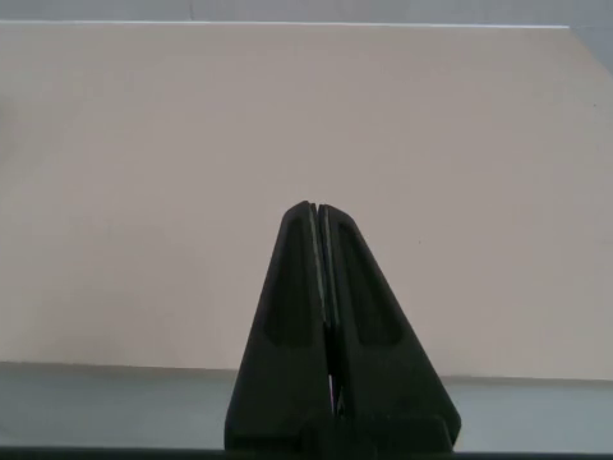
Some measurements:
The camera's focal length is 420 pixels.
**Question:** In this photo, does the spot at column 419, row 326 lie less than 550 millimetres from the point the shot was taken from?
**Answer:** Yes

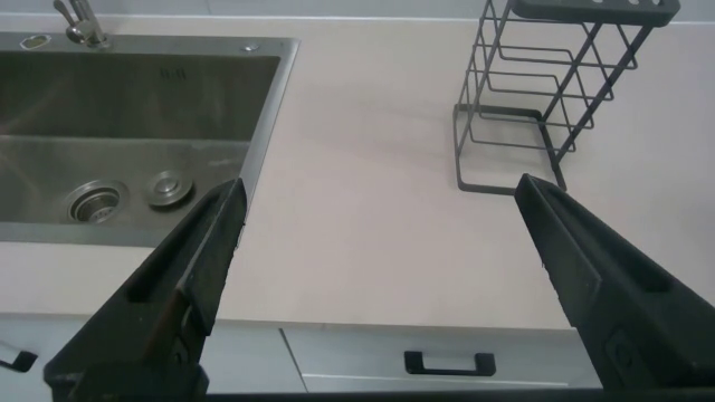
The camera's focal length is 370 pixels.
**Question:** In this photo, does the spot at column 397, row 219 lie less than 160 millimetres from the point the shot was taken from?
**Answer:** No

